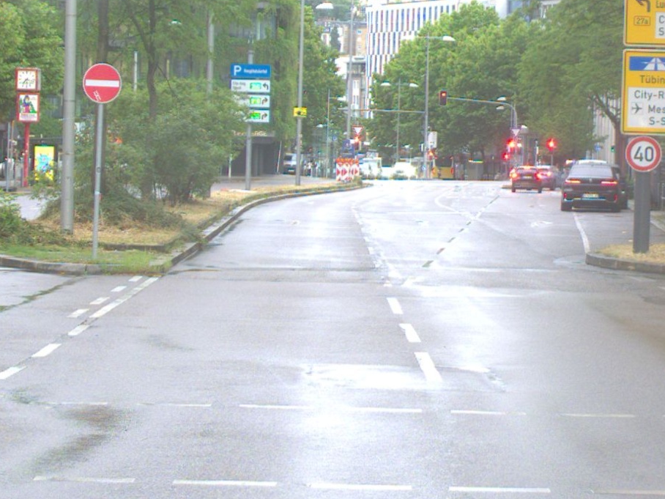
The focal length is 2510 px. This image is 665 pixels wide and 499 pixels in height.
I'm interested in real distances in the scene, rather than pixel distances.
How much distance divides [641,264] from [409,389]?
72.5 ft

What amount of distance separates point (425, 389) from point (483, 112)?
80.2ft

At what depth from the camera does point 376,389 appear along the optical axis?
17.8 meters

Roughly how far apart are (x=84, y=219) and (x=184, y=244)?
19.2ft

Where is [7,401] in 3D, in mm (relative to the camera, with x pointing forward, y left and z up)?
(16477, 2128, -991)

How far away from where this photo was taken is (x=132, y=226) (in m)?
45.7

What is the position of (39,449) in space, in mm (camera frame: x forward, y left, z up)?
(13760, 1602, -1086)

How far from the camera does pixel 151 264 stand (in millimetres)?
37576

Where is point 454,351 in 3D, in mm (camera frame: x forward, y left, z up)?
(21720, -1053, -875)

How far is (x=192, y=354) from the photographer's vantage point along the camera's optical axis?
69.2ft

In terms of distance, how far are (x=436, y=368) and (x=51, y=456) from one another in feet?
21.9

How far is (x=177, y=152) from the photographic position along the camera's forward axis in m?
55.5

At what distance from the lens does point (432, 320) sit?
87.1 feet

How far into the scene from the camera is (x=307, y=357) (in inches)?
823

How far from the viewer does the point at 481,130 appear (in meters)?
42.1

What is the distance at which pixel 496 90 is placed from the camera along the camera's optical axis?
138 feet
